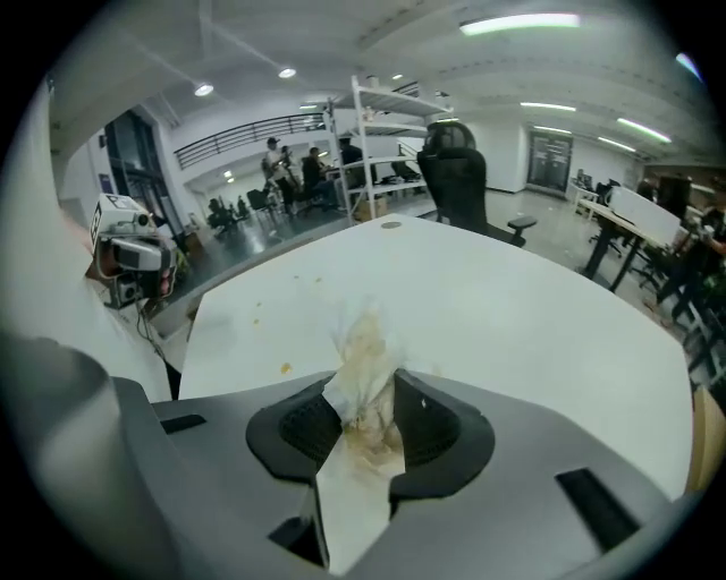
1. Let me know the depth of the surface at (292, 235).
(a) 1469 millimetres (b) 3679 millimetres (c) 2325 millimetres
(c) 2325 millimetres
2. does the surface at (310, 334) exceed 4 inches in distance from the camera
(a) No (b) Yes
(b) Yes
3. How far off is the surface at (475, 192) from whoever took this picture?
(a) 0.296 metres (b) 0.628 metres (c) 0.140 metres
(b) 0.628 metres
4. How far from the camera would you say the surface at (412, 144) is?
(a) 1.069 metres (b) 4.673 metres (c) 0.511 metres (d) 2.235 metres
(b) 4.673 metres
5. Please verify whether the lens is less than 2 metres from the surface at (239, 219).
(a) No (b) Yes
(a) No
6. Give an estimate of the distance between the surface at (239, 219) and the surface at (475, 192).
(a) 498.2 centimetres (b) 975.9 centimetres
(a) 498.2 centimetres
